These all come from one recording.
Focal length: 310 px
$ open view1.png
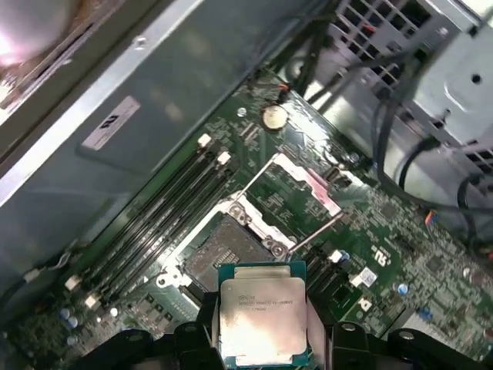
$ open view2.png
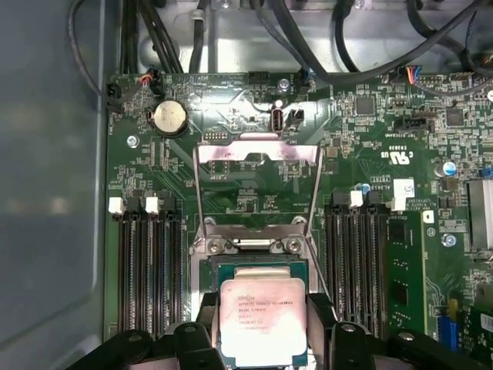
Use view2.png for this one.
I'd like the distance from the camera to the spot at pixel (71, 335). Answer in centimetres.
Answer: Approximately 15.2 centimetres.
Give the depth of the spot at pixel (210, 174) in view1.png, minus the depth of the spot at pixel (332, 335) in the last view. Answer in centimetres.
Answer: 14.0 centimetres.
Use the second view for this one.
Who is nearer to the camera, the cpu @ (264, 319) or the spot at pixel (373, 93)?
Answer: The cpu @ (264, 319).
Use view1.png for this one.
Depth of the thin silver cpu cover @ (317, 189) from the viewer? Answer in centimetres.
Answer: Approximately 25.3 centimetres.
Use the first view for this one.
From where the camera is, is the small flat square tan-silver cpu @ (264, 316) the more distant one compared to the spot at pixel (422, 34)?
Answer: No.
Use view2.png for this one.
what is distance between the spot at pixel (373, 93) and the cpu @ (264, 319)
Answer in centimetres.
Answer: Approximately 15.2 centimetres.
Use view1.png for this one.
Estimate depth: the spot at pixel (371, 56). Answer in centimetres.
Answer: Approximately 25.3 centimetres.
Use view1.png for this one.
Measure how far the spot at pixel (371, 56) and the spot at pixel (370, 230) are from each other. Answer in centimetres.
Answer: Approximately 14.5 centimetres.
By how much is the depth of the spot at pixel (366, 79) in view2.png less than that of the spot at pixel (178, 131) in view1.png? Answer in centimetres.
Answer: 3.1 centimetres.
